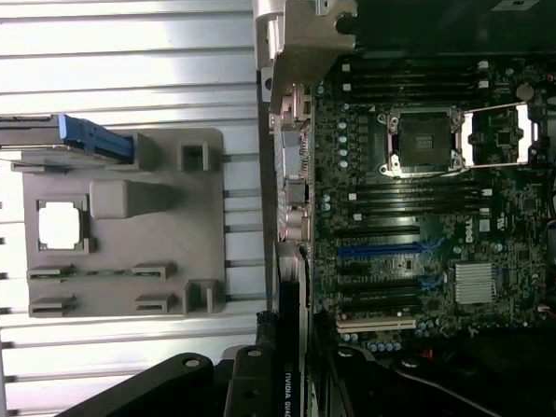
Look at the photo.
(1) Distance of the spot at pixel (143, 68) from the lens?
Options: 5.3 cm | 20.7 cm | 10.5 cm | 40.9 cm
Solution: 40.9 cm
(2) What's the distance from my viewpoint to the spot at pixel (341, 273)?
Options: 272.0 cm | 40.5 cm | 144.2 cm | 76.5 cm
Solution: 40.5 cm
(3) In this picture, how far from the camera is the spot at pixel (103, 228)?
Options: 91.0 cm | 136.1 cm | 60.8 cm | 40.7 cm
Solution: 40.7 cm
(4) What's the z-distance of the spot at pixel (123, 215) from the camera?
Options: 18.5 cm | 27.0 cm
Solution: 27.0 cm
(5) Do you think the spot at pixel (78, 140) or the spot at pixel (484, 125) is closer to the camera?
Options: the spot at pixel (78, 140) | the spot at pixel (484, 125)
Solution: the spot at pixel (78, 140)
(6) Distance of the spot at pixel (333, 312) relative to the spot at pixel (103, 228)?
Options: 80.5 cm | 39.2 cm | 56.2 cm | 27.3 cm
Solution: 27.3 cm
